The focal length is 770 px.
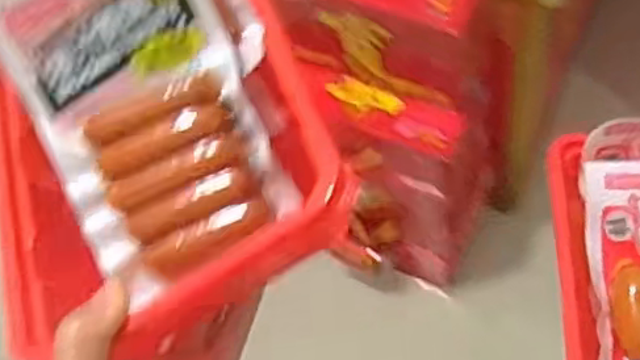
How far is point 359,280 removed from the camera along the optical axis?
1516 mm

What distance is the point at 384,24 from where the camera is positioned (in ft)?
3.56

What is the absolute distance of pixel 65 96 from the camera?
386 mm

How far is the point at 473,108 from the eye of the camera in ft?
3.92

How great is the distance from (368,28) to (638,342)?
700 millimetres

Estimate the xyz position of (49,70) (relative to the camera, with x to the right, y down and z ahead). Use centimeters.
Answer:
(-12.4, -5.3, 38.4)

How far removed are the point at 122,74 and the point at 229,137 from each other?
58 mm

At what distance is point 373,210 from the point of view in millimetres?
1436

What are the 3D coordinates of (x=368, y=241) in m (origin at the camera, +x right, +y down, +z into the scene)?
(0.096, 0.113, 1.470)

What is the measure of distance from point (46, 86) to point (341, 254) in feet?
3.73

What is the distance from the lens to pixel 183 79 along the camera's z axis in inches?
15.01

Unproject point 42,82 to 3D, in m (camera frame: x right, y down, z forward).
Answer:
(-0.127, -0.047, 0.385)

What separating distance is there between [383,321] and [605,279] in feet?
3.29

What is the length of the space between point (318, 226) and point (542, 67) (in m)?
0.98

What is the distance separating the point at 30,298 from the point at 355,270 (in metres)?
1.15

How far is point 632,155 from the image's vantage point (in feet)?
1.74

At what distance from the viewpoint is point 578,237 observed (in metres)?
0.51

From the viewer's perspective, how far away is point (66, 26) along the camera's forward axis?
38.0 centimetres
